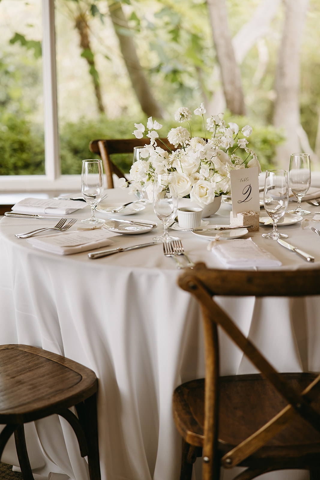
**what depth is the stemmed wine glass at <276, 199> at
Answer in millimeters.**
The stemmed wine glass at <276, 199> sits about 1717mm away.

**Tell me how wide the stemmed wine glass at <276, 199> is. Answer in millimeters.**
I'd estimate 64mm.

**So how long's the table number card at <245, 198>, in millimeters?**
Approximately 174mm.

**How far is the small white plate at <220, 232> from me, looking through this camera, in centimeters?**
About 174.4cm.

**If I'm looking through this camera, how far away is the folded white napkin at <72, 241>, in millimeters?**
It's about 1661mm away.

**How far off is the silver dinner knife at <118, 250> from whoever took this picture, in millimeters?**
Roughly 1627mm.

